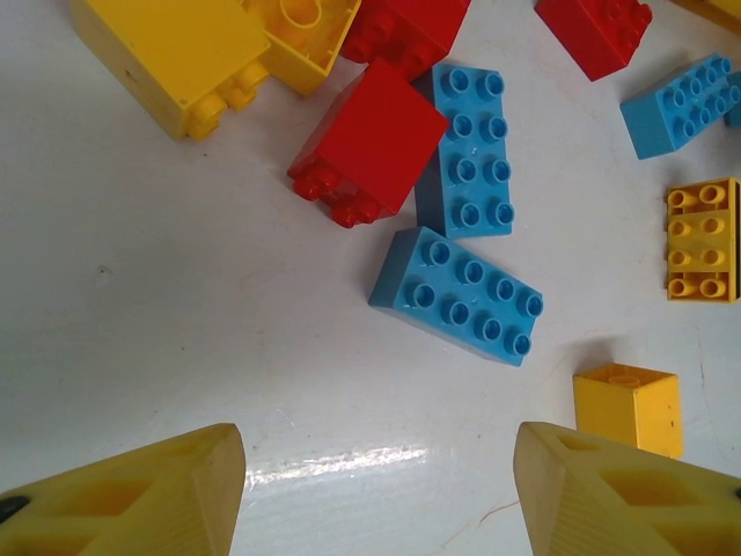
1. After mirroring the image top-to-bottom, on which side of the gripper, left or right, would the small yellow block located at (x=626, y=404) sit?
right
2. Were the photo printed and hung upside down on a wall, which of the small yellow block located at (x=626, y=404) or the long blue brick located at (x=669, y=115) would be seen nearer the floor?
the long blue brick
